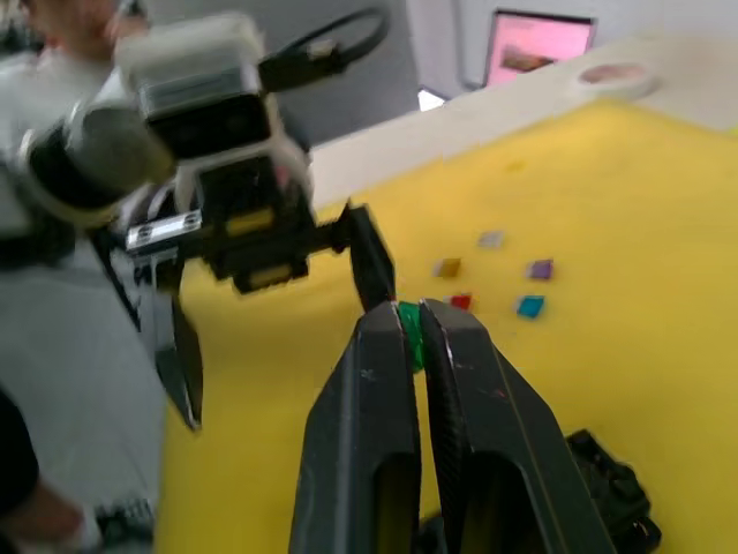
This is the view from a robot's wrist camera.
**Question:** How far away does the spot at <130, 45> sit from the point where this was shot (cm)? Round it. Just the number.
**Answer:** 15

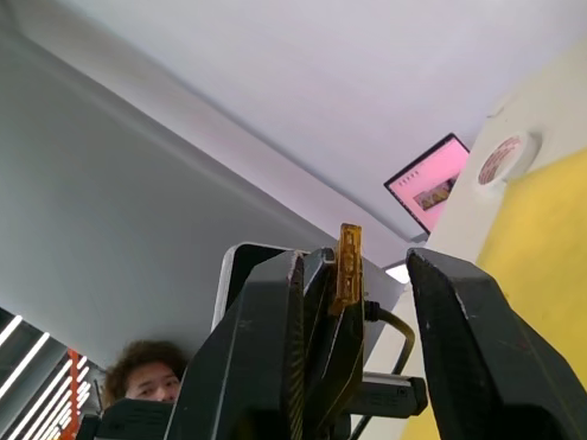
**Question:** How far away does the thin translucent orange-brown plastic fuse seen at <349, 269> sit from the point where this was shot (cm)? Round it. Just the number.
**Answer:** 10

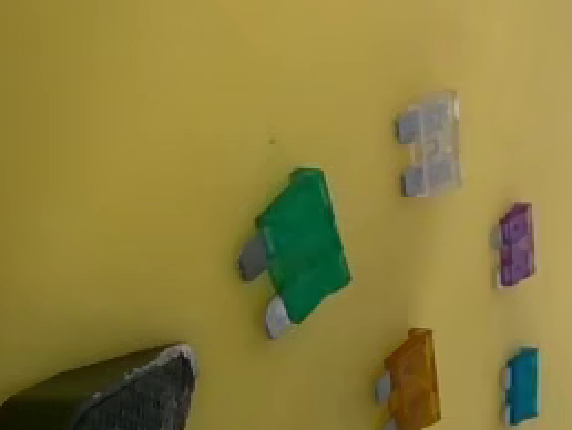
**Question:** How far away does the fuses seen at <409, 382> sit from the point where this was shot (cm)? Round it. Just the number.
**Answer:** 15

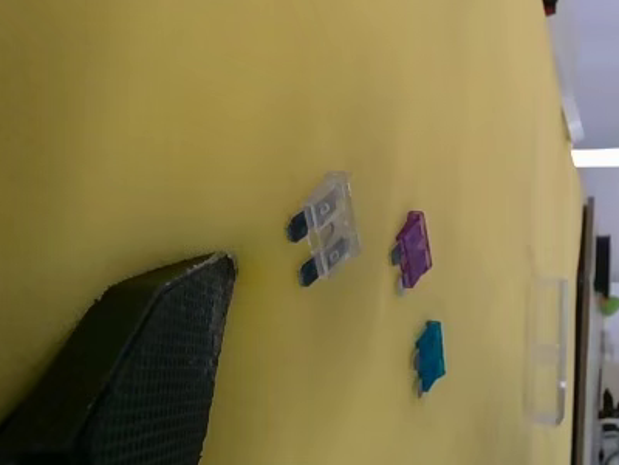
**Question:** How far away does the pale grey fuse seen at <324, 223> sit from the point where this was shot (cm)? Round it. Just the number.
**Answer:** 13

